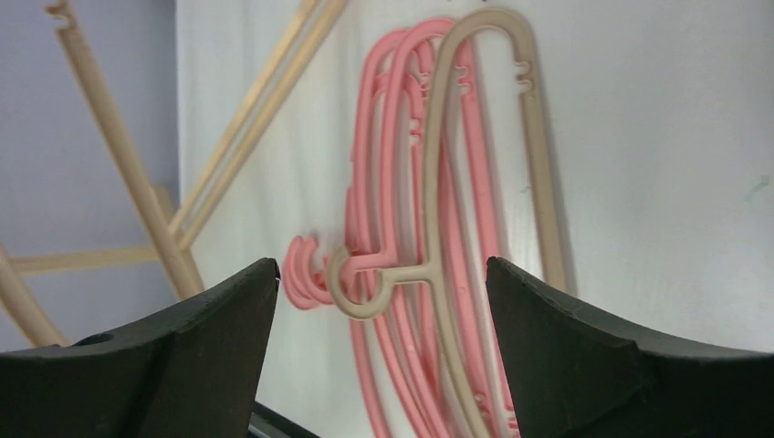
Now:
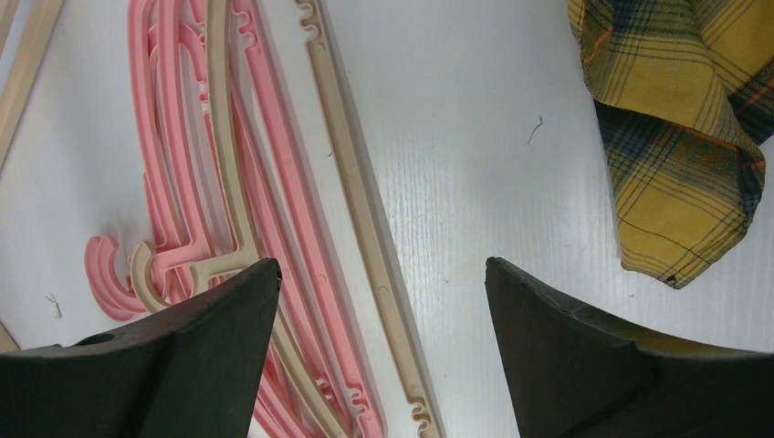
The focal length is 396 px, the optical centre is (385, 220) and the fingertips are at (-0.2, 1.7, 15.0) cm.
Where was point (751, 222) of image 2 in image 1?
out of view
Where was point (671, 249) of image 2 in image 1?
out of view
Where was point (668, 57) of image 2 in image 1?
out of view
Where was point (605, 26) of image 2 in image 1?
out of view
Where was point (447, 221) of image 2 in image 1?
[640, 266]
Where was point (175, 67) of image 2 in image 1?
[395, 107]
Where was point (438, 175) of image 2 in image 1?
[635, 221]
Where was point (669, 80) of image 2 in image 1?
out of view
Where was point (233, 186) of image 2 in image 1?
[429, 208]
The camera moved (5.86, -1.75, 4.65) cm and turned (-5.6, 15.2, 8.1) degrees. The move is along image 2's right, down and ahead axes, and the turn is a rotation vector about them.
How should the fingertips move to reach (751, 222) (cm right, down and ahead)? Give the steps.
Same point in image 1: out of view, so can't triangulate
Depth by eye ≈ 18.4 cm
Right of the camera ≈ 17.2 cm
Down from the camera ≈ 0.1 cm
From the fingertips = (right, down, depth) - fingertips = (17.2, 0.1, 18.4) - (-0.2, 1.7, 15.0) = (17.4, -1.6, 3.4) cm
Is that point where the fingertips would close? no
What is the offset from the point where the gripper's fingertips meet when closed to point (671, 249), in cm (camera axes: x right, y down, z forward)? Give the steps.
Same point in image 1: out of view, so can't triangulate
Depth by eye ≈ 20.7 cm
Right of the camera ≈ 15.1 cm
Down from the camera ≈ 1.5 cm
From the fingertips = (right, down, depth) - fingertips = (15.1, 1.5, 20.7) - (-0.2, 1.7, 15.0) = (15.3, -0.2, 5.7) cm
Is that point where the fingertips would close? no
